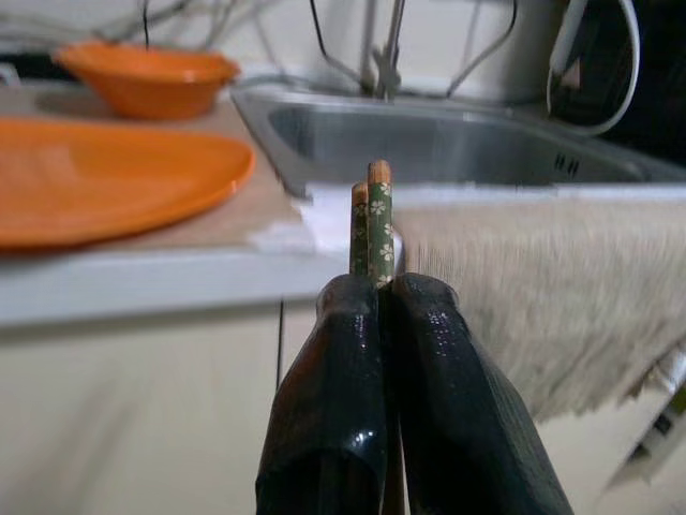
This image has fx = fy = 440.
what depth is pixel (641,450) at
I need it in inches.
26.9 in
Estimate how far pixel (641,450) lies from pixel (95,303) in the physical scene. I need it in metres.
0.803 m
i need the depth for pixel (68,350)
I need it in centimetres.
25.1 cm
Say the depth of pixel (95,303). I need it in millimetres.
227 mm
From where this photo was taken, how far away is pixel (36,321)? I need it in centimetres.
22.5 cm
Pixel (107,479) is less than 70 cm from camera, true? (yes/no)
yes
